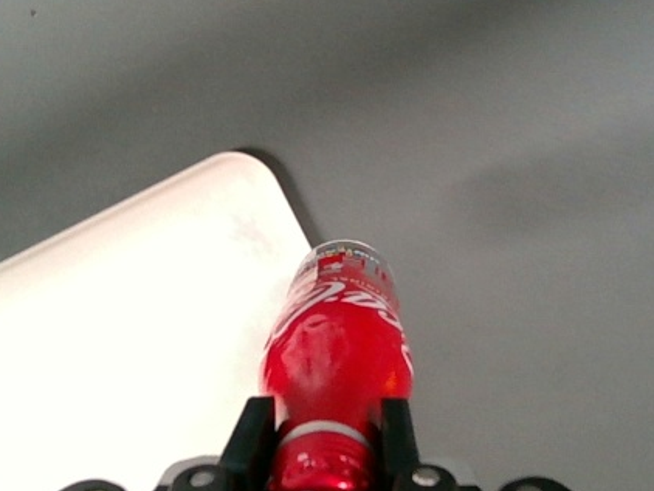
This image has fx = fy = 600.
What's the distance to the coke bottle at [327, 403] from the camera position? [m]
0.145 meters
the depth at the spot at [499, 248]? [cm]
42.6 centimeters
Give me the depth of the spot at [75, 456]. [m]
0.510 meters
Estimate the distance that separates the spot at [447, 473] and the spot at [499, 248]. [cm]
33.6 centimeters
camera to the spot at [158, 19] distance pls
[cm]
41.6 centimeters
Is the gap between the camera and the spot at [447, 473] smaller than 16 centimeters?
yes
